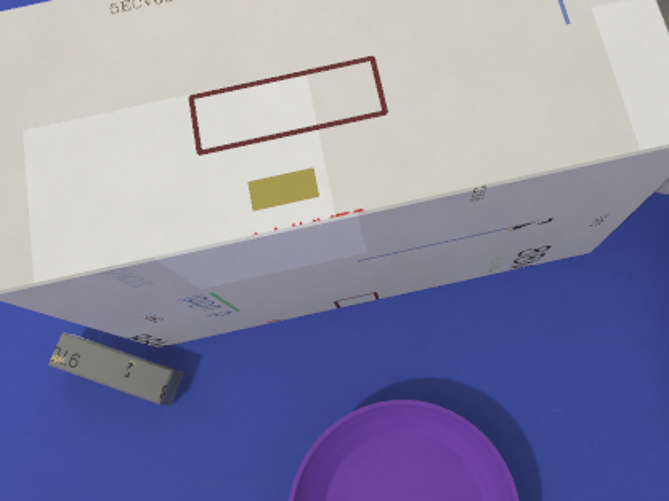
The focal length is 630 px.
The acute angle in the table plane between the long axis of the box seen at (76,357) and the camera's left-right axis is 19°.
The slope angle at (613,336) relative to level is 0°.
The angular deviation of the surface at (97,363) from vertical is 90°.
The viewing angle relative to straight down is 17°.
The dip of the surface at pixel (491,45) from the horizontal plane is 0°.
